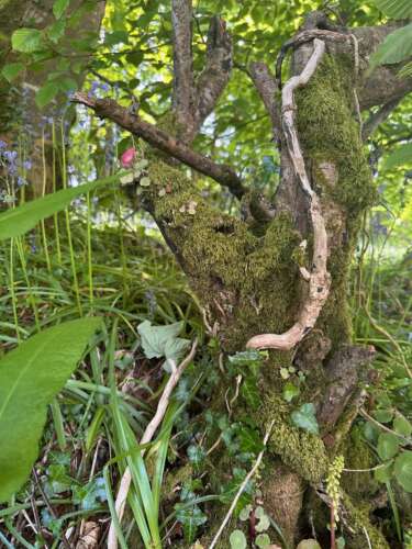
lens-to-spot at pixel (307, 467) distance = 91.9 centimeters
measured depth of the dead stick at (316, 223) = 93.3 centimeters
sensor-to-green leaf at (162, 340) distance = 114.8 centimeters
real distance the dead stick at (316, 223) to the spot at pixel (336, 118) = 18.7 centimeters
